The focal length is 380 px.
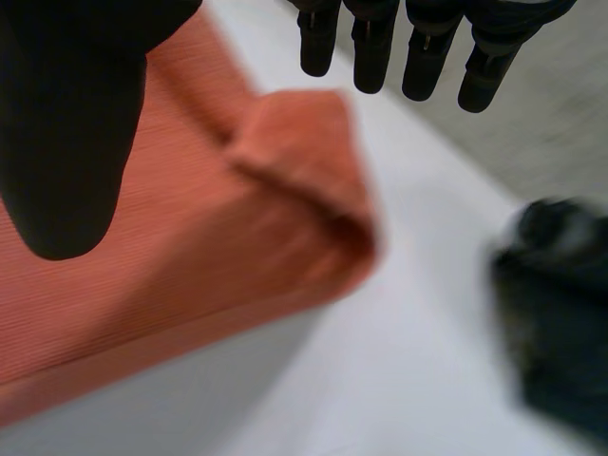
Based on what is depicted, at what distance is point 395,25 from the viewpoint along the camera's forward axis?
623 millimetres

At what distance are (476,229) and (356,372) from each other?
29.8cm

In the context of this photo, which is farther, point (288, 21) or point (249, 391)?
point (288, 21)

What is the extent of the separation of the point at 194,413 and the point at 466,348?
0.221m

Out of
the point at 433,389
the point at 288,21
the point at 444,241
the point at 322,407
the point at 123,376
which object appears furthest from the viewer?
the point at 288,21

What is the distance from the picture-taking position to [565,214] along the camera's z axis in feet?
1.096

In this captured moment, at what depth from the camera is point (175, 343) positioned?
185mm

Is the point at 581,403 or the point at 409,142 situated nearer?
the point at 581,403

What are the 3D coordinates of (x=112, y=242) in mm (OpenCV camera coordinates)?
(-103, 10, 205)

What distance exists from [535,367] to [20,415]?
327 mm

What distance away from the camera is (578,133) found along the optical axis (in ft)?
1.831

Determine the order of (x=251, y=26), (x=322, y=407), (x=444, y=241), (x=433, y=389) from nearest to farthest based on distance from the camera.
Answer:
(x=322, y=407)
(x=433, y=389)
(x=444, y=241)
(x=251, y=26)

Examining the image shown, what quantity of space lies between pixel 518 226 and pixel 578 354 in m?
0.164

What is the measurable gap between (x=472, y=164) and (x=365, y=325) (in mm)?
471

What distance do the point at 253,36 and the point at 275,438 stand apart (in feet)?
1.590

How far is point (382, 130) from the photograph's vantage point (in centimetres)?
51.4

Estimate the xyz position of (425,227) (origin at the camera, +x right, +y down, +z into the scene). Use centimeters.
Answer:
(13.0, 0.3, 39.2)

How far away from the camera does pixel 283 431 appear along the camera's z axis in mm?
187

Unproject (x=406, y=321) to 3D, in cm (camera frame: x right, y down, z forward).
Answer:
(8.0, 7.3, 28.4)

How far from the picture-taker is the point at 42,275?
0.177 m

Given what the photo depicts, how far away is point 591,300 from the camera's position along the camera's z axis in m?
0.264

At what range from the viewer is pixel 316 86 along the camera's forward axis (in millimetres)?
497

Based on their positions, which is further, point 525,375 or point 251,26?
point 251,26
